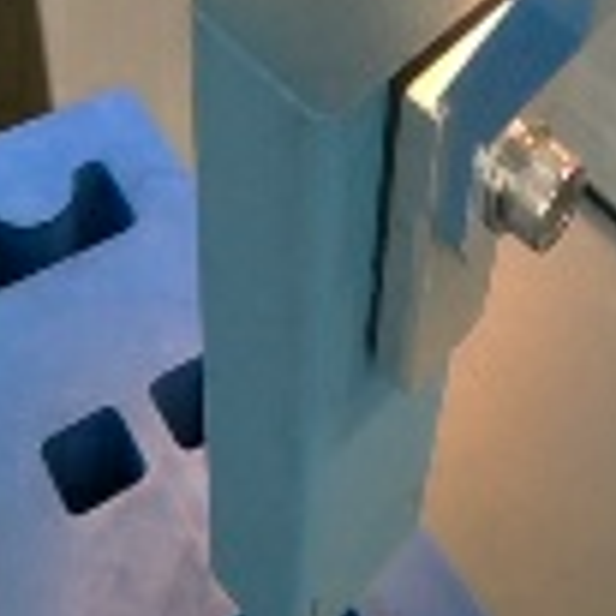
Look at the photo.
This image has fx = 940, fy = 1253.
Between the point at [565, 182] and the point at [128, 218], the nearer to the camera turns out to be the point at [565, 182].
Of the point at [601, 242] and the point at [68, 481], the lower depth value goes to the point at [68, 481].
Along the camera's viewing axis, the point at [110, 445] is 26.1 cm out.
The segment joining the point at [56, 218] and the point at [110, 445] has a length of 7.0 cm.
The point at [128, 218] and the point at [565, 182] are 21.2 cm apart.
